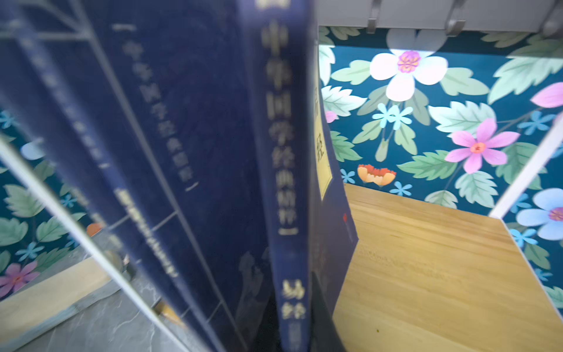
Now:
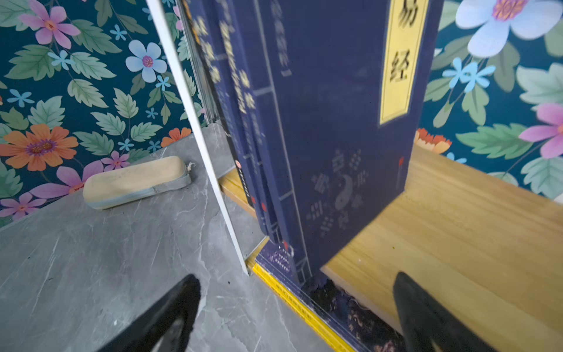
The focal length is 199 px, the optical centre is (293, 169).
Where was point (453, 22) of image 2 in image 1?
[370, 76]
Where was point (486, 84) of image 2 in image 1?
[409, 121]
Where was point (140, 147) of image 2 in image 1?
[53, 248]
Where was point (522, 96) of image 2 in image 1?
[438, 128]
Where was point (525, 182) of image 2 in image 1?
[461, 195]
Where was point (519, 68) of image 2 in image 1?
[429, 107]
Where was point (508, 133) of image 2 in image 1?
[436, 158]
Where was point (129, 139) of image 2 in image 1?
[34, 242]
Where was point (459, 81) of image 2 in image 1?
[387, 121]
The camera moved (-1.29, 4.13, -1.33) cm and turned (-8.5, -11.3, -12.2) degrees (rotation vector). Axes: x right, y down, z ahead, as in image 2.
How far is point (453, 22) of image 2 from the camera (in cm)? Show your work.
Match in image 1: (370, 76)
Lens distortion: small, but non-square pixels can throw off triangulation
Depth by eye ~ 24.7 cm
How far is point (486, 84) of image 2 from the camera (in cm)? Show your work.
Match in image 1: (409, 121)
Lens distortion: small
Corrected for the turn = (409, 121) rotated by (8.5, 11.3, 12.2) degrees = (489, 114)
Parallax in y = 114 - 84 = 30 px
Pixels from centre = 114 - 169 = -55 px
Depth = (focal length * move down - pixels from centre * move ahead) / parallax = (199 * 4.13 - (-55) * (-1.33)) / 30 = (821.87 - 73.15) / 30 = 748.72 / 30 = 25.0 cm
